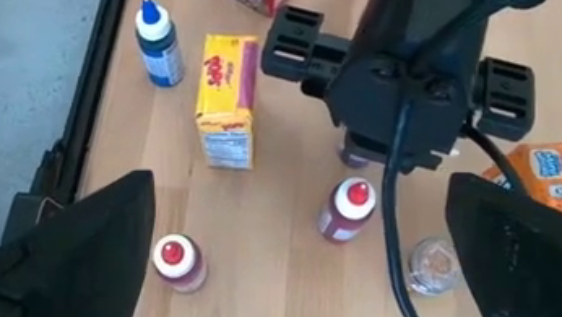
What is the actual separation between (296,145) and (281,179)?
0.118 ft

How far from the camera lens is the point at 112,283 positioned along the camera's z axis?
0.084 m

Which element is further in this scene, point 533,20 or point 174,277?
point 533,20

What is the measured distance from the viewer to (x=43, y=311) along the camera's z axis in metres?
0.063

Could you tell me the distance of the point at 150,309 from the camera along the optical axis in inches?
17.44

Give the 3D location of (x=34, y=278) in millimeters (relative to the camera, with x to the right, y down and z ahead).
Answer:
(-30, 14, 64)

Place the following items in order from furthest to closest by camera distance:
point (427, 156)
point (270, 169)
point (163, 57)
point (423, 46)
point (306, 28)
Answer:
1. point (270, 169)
2. point (163, 57)
3. point (306, 28)
4. point (427, 156)
5. point (423, 46)

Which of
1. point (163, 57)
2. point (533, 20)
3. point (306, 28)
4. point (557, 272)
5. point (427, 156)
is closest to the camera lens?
point (557, 272)

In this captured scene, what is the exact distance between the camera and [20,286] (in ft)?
0.203

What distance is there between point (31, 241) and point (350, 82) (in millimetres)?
180

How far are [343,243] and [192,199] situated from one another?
0.138m

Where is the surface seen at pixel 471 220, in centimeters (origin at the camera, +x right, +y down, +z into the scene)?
(3.5, 1.1, 10.0)

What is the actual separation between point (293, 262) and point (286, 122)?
12.9 centimetres

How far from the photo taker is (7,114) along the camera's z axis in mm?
1382

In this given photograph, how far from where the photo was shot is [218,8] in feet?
1.780

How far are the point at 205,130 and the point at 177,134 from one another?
0.366 ft

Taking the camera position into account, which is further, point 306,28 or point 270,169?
point 270,169

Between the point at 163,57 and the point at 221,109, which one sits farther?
the point at 163,57

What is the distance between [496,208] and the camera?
9.1cm

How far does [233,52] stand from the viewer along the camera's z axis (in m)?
0.382

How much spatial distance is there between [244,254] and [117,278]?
14.96 inches

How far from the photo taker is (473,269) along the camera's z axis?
0.329 ft

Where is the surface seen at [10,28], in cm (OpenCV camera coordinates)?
(-78.5, -37.6, 146.5)
